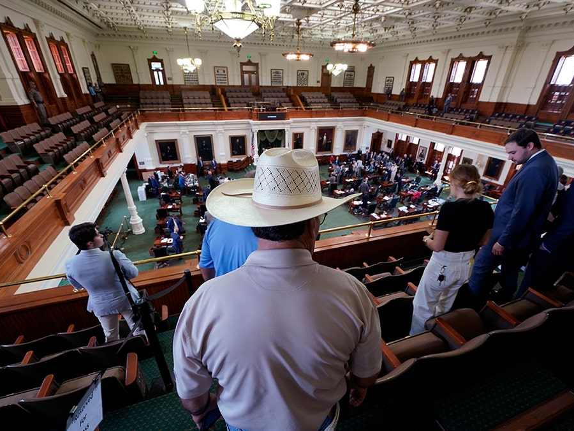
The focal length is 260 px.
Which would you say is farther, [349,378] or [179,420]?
[179,420]

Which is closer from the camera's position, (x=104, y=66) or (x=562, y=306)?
(x=562, y=306)

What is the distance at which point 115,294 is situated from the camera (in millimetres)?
2490

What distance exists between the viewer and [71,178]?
193 inches

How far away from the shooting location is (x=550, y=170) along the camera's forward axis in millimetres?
2488

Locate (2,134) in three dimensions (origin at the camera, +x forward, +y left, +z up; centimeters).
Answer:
(647, 730, 208)

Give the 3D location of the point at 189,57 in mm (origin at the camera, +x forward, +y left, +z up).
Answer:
(17075, 6462, 10380)

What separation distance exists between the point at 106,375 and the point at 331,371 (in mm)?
1916

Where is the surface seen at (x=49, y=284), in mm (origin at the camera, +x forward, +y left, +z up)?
(4215, 3946, -1140)

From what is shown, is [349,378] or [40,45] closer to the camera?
[349,378]

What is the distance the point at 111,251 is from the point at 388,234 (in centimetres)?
373

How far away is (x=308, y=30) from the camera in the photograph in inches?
637

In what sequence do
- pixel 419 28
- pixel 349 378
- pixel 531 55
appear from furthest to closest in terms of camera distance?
1. pixel 419 28
2. pixel 531 55
3. pixel 349 378

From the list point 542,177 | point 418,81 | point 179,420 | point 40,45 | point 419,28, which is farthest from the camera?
point 418,81

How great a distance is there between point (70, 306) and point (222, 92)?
1877 centimetres

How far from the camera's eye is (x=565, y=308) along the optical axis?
2120mm

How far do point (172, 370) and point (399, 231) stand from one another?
370 cm

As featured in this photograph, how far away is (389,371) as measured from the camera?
1859 mm

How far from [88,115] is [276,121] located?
9.46 m

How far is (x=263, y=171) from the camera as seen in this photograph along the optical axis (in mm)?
1154

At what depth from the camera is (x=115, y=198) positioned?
12.2 metres

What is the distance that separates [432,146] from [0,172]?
63.3 ft

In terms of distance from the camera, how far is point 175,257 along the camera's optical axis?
10.3 feet
